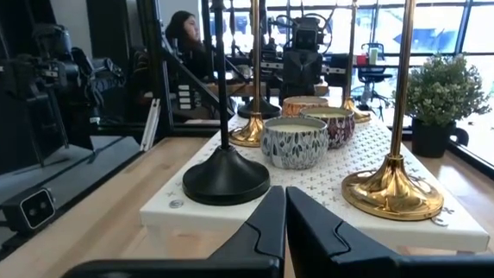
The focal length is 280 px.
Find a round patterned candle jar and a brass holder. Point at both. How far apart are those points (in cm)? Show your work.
Round patterned candle jar: pixel (294, 136), depth ~ 22.3 cm
Brass holder: pixel (388, 193), depth ~ 17.8 cm
Offset in the image plane ~ 6.8 cm
Depth offset = 22.3 - 17.8 = 4.5 cm
Total distance = sqrt(offset in the image plane**2 + depth offset**2) = sqrt(6.8**2 + 4.5**2) = 8.2 cm
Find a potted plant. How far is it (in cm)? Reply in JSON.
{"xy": [447, 96], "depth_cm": 53.2}
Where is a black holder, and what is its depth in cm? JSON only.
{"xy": [225, 181], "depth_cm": 19.2}
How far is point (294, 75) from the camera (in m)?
0.52
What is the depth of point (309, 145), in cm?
22.5
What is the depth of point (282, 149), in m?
0.23
